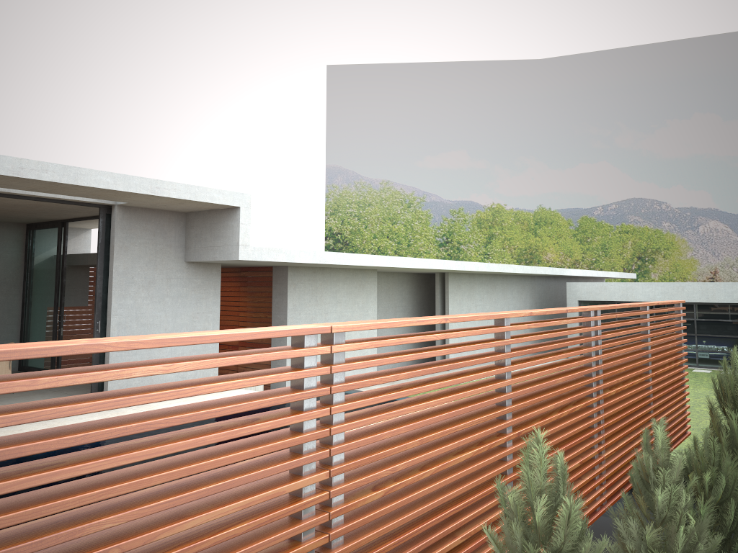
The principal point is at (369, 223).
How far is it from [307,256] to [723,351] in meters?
15.2

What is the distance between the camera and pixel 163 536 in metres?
2.02

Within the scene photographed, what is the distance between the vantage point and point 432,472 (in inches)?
130

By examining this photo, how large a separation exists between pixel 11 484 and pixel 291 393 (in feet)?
3.50

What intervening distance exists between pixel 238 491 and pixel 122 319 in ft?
30.0

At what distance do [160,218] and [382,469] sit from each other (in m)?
9.39

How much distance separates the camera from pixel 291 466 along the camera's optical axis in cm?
249

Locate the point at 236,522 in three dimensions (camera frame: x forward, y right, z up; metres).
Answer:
(2.31, -0.48, -1.09)

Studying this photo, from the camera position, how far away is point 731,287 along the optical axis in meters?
20.2

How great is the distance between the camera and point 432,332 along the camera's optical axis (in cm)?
356

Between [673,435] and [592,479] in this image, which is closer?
[592,479]

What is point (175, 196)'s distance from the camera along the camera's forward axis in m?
9.96

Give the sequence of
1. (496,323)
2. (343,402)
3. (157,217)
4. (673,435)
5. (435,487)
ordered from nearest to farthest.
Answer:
(343,402), (435,487), (496,323), (673,435), (157,217)

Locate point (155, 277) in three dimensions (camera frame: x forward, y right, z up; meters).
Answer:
(11.31, -3.79, -0.97)

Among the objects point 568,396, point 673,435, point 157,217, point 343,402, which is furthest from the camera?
point 157,217

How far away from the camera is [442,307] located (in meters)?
19.9

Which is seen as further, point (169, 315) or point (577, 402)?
point (169, 315)

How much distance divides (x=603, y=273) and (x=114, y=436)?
27362 mm

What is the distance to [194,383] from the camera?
2221 millimetres

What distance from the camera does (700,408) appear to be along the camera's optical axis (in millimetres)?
13481

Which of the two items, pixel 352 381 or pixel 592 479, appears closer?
pixel 352 381

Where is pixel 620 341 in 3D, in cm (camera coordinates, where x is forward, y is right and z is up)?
(608, 241, -113)

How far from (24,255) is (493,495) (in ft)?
43.7
